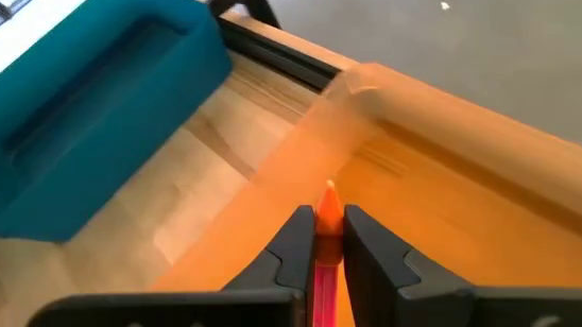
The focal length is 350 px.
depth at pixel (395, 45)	59 in
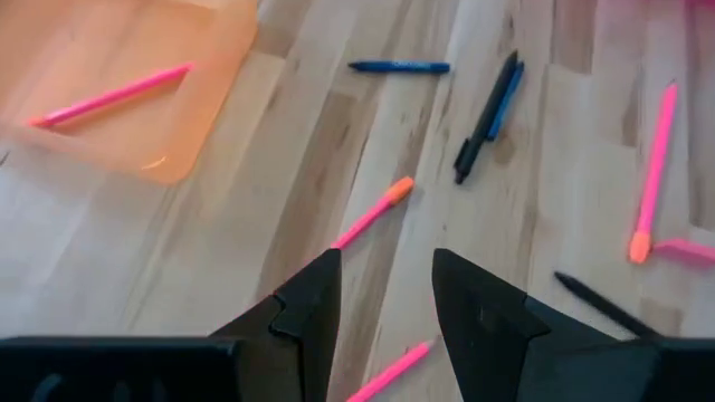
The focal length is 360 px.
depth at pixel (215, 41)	12 in
